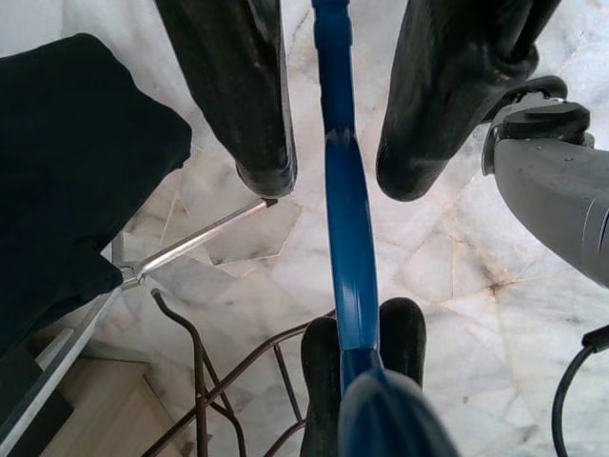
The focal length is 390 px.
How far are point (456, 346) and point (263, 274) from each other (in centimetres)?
46.5

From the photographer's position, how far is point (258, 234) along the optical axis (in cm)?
90.3

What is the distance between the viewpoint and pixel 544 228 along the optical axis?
25.3 cm

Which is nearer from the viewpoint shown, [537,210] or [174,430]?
[537,210]

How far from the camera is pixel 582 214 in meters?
0.216

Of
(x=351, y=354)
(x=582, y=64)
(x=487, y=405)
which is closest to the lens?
(x=351, y=354)

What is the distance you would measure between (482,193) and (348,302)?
0.783 metres

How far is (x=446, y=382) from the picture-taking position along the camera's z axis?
84.9cm

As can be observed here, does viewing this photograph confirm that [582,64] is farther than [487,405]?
No

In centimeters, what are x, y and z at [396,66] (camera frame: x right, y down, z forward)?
(2.0, -3.5, 8.5)

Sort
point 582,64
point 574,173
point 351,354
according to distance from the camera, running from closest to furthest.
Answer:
1. point 351,354
2. point 574,173
3. point 582,64

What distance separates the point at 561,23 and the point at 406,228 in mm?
448

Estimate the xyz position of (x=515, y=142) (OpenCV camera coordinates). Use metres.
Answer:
(0.176, -0.067, 0.320)

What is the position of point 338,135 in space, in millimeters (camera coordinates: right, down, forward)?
(8, -20, 89)

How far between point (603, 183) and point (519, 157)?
0.283ft

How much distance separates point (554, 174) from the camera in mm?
251

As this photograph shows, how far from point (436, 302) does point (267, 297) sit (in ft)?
1.272

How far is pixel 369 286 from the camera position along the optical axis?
8.0 cm

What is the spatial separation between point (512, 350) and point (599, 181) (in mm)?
800

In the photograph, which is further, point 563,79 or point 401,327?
point 563,79

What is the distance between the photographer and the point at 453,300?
0.900 m

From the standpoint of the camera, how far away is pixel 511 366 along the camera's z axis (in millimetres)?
876

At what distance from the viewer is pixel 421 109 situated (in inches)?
2.62
